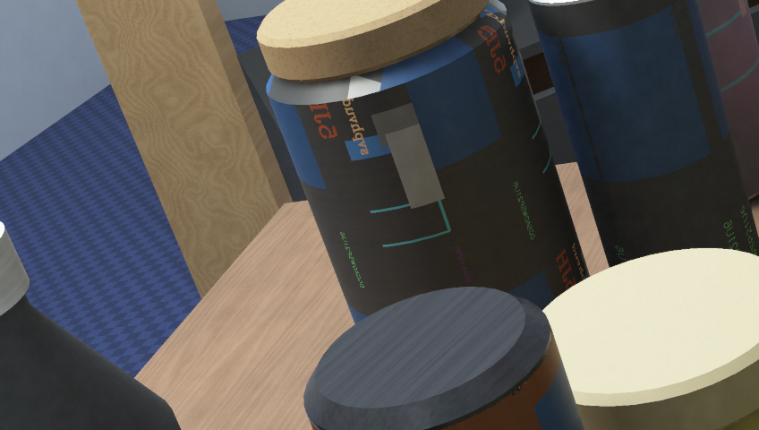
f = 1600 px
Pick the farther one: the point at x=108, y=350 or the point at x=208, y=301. the point at x=108, y=350
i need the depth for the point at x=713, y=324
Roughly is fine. 37 centimetres
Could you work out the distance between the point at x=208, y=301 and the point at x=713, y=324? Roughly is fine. 39 centimetres
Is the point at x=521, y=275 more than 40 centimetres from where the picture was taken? yes
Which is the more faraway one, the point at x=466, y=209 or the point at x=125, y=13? the point at x=125, y=13
